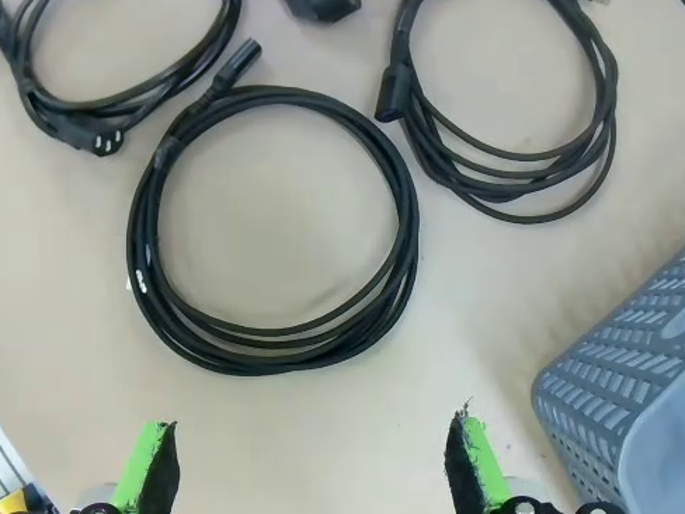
true distance pixel x=326, y=257 to pixel x=397, y=493 = 15 centimeters
3D distance between pixel x=660, y=379 and pixel x=100, y=457 = 32 centimeters
pixel x=521, y=363 camera range = 29 centimeters
far object pixel x=326, y=257 vs pixel x=660, y=379 = pixel x=326, y=257
depth to pixel x=438, y=2 = 30 centimeters
depth to pixel x=397, y=493 = 29 centimeters
